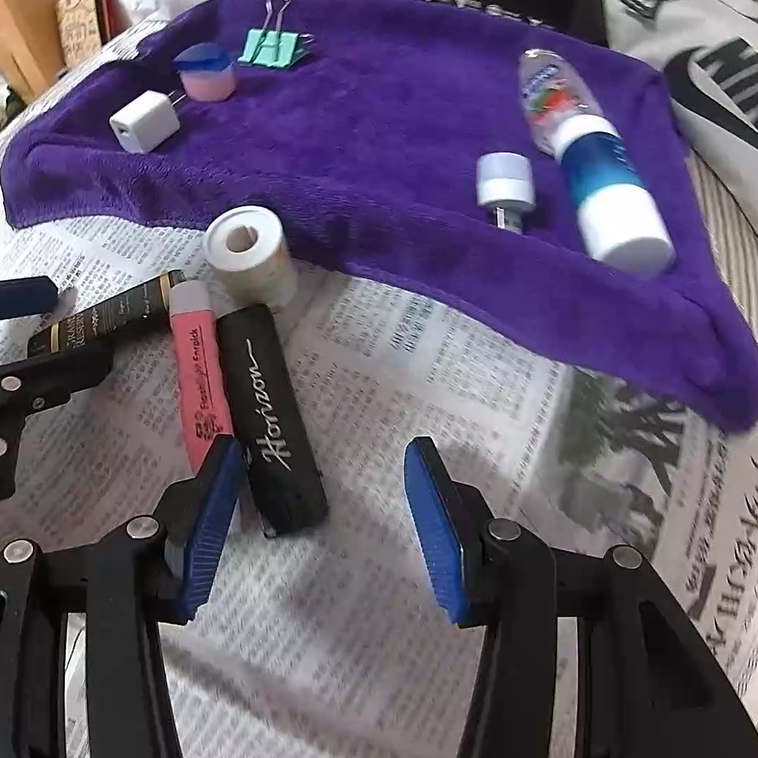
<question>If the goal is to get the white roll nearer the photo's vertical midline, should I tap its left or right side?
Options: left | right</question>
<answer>left</answer>
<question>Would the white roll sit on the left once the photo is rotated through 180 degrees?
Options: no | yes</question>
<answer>no</answer>
